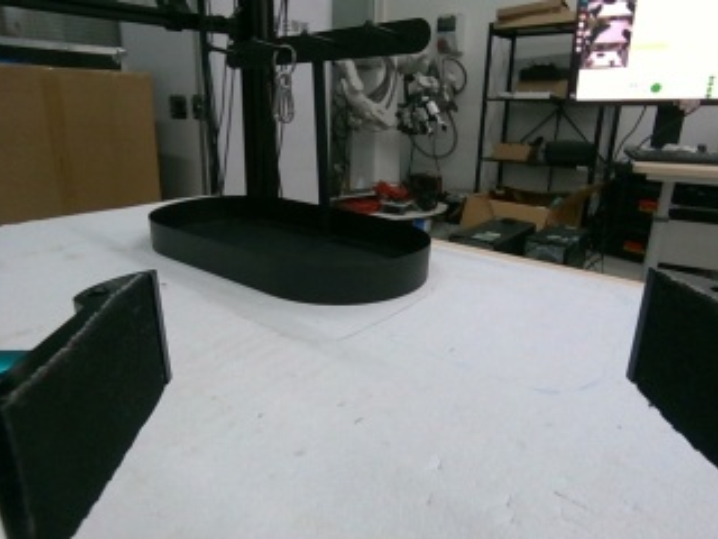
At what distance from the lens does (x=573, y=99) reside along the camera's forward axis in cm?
162.7

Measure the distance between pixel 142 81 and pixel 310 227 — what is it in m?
1.84

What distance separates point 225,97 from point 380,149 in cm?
186.5

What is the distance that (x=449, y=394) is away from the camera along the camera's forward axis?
23.7cm

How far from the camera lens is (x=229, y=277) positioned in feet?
1.26

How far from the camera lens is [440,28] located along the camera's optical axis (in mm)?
3269

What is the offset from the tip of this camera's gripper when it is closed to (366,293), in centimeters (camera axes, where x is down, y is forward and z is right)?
(1.0, 23.1, 0.0)

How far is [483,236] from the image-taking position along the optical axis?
5.626 ft

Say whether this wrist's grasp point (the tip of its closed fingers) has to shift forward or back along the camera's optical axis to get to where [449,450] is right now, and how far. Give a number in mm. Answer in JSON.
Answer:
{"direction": "forward", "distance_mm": 85}

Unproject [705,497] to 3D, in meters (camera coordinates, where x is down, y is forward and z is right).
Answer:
(0.081, 0.176, 0.123)

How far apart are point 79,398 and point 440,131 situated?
11.752 feet

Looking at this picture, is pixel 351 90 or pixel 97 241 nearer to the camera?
pixel 97 241

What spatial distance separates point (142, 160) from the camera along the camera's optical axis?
2061 millimetres

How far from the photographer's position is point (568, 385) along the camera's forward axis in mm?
247

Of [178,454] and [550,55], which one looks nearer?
[178,454]

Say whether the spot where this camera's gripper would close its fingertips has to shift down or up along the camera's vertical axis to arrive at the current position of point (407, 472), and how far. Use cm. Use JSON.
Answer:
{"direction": "down", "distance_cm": 7.1}

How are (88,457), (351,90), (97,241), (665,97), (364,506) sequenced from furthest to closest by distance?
(351,90)
(665,97)
(97,241)
(364,506)
(88,457)

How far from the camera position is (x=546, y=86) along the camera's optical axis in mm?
3031

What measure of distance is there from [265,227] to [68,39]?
239.5cm

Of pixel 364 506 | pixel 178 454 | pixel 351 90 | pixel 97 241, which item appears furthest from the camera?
pixel 351 90

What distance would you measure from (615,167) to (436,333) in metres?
2.72

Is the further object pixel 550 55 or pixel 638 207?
pixel 550 55

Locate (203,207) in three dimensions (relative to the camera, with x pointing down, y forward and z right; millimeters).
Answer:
(-70, 546, -176)

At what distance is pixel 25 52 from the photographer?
209.5 centimetres

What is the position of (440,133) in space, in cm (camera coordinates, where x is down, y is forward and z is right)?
(-97.1, 350.3, 58.4)

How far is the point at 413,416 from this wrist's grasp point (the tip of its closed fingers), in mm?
124

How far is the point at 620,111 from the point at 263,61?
2.99 meters
